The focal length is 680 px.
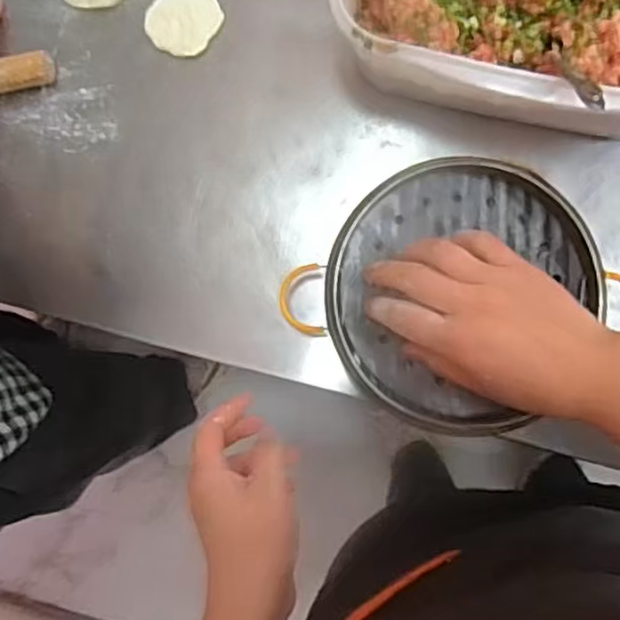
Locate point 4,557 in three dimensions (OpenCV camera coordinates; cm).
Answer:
(-51.2, 40.7, 119.1)

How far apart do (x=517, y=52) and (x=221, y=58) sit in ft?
0.70

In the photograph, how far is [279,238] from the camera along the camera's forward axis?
488 mm

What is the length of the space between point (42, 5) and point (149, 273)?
22.9 centimetres

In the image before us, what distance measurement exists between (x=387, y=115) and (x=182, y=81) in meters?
0.15

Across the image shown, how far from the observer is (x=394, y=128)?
1.571 feet

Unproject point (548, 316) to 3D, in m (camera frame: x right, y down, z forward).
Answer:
(0.129, 0.002, 0.367)

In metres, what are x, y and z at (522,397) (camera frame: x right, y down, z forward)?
(0.116, 0.045, 0.373)

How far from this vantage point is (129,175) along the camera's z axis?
1.641 feet

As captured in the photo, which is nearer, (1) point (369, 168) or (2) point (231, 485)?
(2) point (231, 485)

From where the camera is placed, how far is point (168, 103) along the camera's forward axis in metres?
0.49

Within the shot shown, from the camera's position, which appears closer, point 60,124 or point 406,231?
point 406,231

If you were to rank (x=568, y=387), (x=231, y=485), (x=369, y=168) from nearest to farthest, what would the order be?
1. (x=568, y=387)
2. (x=231, y=485)
3. (x=369, y=168)

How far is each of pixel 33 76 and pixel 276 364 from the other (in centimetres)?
28.0

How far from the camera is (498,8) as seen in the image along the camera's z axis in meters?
0.42

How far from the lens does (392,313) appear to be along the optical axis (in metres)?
0.40

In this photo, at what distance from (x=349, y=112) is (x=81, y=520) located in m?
0.98

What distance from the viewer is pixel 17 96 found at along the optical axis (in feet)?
1.67

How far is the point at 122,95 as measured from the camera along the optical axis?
504 mm

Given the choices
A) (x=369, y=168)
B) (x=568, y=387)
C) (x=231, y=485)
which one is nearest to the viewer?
(x=568, y=387)

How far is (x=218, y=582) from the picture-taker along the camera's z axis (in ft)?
1.27

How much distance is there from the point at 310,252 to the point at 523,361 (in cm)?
17.8

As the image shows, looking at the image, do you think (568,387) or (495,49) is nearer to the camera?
(568,387)
